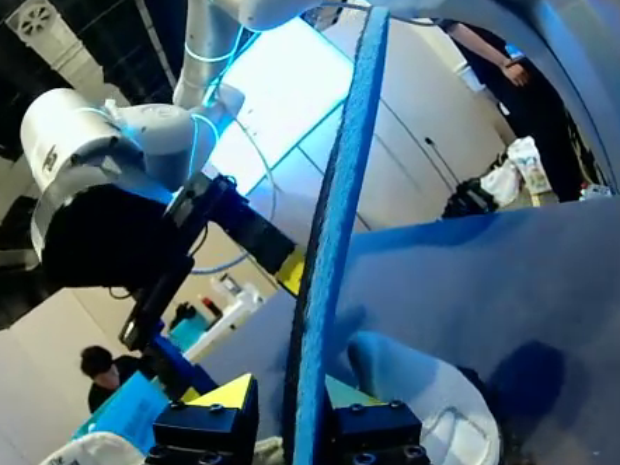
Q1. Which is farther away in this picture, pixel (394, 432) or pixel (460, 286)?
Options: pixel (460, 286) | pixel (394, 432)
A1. pixel (460, 286)

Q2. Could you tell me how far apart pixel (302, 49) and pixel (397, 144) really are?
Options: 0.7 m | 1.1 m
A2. 1.1 m

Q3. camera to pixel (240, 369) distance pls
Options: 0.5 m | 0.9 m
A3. 0.5 m

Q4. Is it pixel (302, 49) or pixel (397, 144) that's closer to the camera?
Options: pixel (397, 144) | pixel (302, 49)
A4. pixel (302, 49)

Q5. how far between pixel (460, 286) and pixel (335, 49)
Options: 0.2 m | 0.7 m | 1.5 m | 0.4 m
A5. 1.5 m

